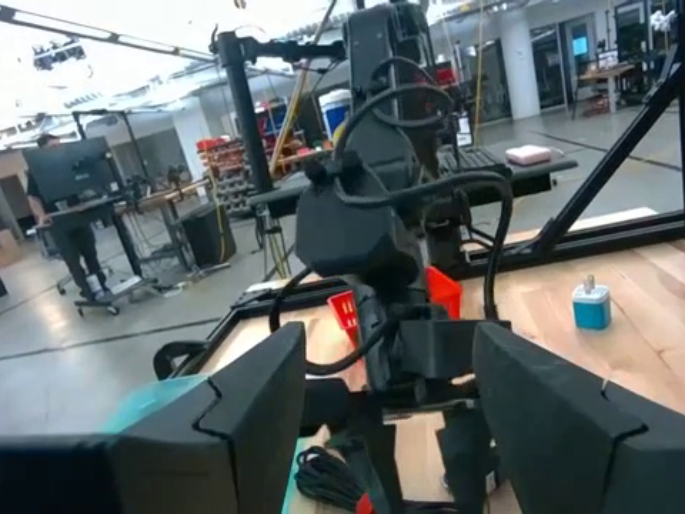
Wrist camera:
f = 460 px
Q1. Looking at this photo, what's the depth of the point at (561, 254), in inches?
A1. 27.3 in

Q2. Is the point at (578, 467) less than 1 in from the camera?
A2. no

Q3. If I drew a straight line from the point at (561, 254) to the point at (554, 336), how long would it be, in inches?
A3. 8.8 in

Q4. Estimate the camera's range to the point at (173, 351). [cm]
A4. 68.0 cm

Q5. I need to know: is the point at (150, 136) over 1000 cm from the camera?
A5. no

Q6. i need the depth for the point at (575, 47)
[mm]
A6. 4401 mm

